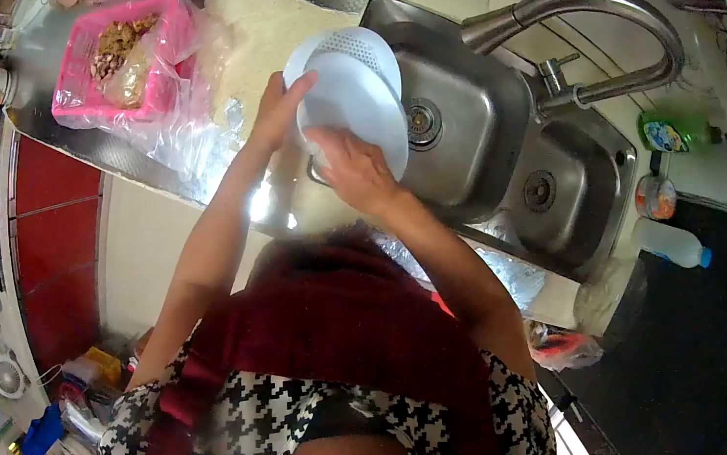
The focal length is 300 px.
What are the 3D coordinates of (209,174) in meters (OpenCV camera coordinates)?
(-0.275, -0.096, 0.487)

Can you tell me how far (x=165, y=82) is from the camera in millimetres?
370

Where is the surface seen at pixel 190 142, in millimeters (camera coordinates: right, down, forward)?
(-300, -150, 451)

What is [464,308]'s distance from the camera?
0.326 metres

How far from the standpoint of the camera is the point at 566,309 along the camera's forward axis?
568 mm

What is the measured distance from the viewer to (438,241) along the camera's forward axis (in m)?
0.354

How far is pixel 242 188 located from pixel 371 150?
0.162 metres

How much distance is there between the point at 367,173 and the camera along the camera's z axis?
340mm

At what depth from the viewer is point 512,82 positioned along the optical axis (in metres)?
0.538

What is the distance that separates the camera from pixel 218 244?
1.079 ft

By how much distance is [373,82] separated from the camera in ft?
1.552

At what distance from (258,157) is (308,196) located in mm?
166

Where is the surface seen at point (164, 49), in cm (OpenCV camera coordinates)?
(-30.3, -27.9, 33.2)

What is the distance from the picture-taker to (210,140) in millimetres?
480
